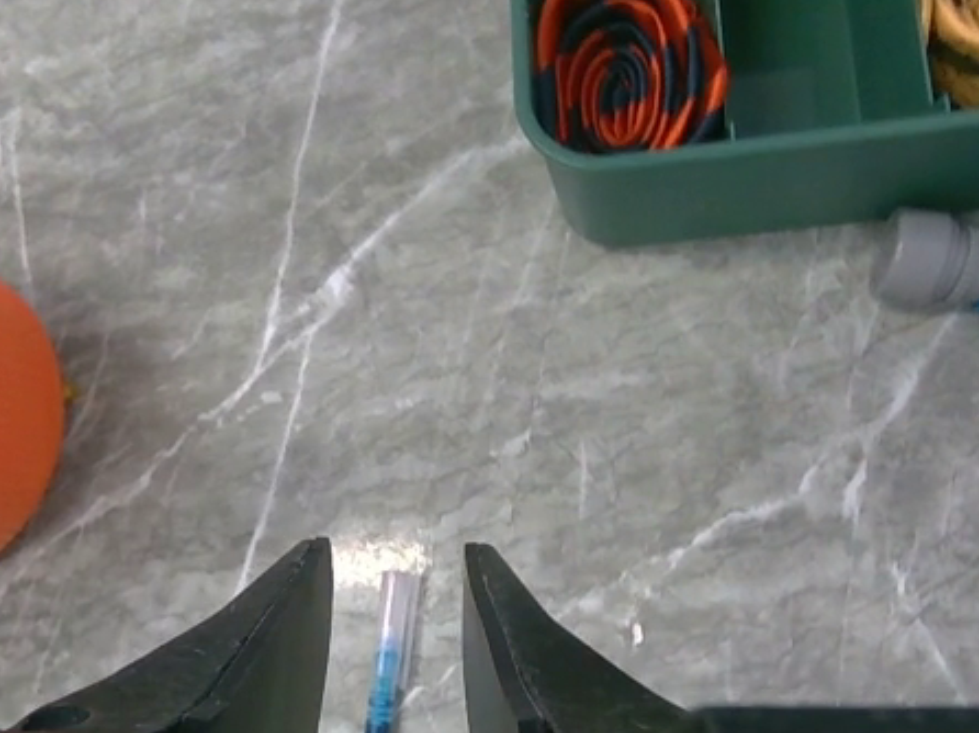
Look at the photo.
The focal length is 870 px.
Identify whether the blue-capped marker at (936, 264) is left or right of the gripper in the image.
right
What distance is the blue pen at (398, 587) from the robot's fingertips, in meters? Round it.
0.19 meters
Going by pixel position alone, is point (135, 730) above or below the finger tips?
below
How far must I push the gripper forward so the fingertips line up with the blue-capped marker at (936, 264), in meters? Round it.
0.15 meters
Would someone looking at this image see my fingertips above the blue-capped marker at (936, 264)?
no
